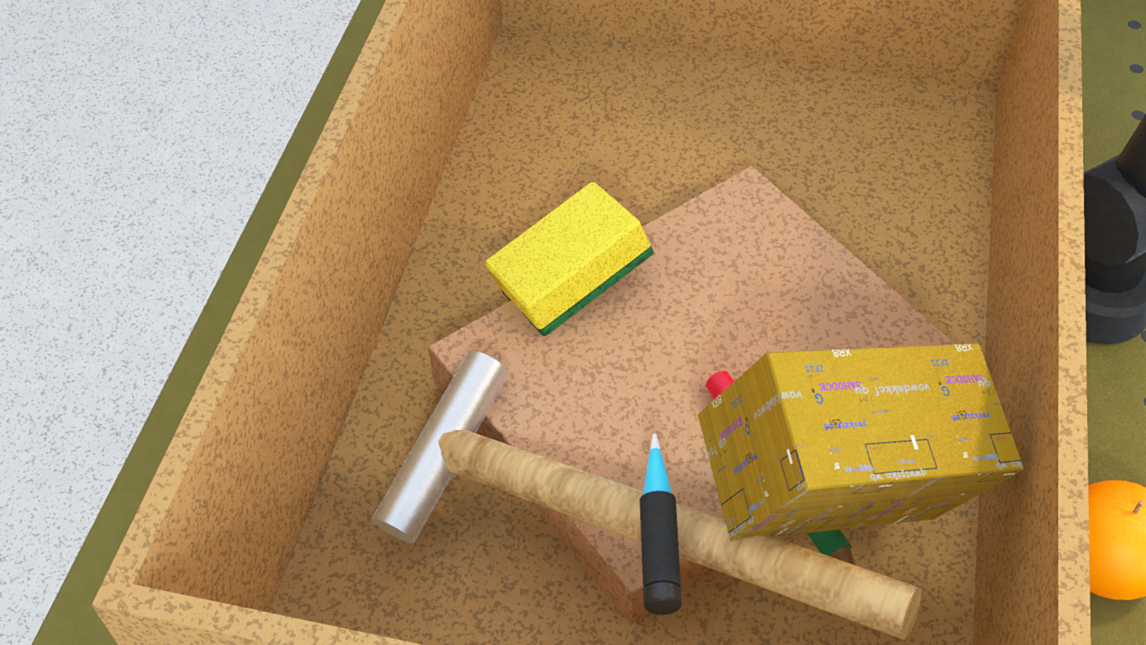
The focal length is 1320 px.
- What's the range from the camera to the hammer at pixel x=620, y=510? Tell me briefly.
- Looks like 67.0 cm.
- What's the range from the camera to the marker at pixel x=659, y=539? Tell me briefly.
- Looks like 63.3 cm.
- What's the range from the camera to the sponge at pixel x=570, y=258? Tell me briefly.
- Looks like 77.9 cm.
